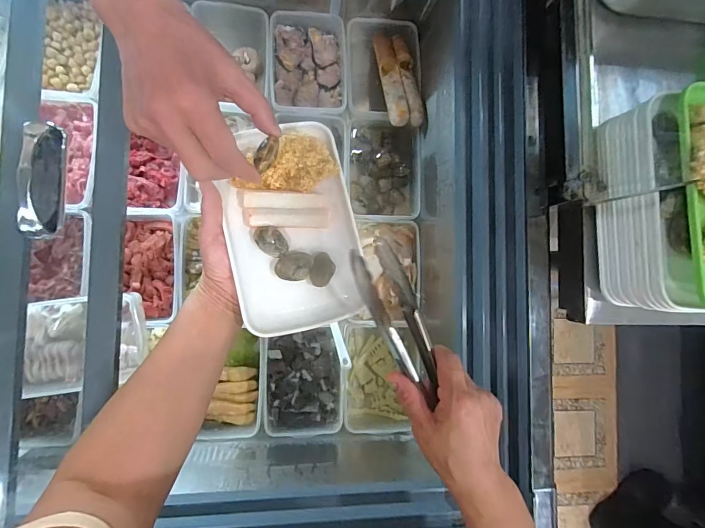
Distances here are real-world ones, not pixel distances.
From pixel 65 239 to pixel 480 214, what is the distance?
0.630 metres

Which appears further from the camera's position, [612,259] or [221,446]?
[221,446]

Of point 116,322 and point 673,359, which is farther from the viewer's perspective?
point 673,359

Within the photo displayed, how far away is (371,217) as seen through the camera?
0.666 meters

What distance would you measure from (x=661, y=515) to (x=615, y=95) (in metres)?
1.383

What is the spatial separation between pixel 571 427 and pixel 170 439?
54.05 inches

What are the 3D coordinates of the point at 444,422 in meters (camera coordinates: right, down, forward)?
(0.076, 0.132, 0.339)

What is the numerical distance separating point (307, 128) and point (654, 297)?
1.255 ft

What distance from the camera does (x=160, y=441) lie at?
1.090ft

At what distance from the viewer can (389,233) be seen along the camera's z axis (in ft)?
2.238

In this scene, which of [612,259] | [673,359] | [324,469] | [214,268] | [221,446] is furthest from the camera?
[673,359]

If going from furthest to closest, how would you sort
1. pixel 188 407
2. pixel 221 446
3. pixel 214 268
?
pixel 221 446 → pixel 214 268 → pixel 188 407

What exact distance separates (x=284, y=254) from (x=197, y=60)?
7.66 inches

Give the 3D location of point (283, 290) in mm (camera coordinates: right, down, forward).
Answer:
(-73, 26, 406)

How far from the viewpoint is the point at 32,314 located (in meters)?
0.532

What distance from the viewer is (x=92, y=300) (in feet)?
1.286

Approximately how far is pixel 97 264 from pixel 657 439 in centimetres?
183.3

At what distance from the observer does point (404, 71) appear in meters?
0.678

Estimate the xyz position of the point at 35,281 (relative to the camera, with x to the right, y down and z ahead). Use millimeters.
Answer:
(-491, 26, 590)

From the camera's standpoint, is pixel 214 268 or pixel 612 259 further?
pixel 612 259

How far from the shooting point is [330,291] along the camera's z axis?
414mm

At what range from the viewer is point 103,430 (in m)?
0.328

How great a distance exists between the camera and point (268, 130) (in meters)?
0.328
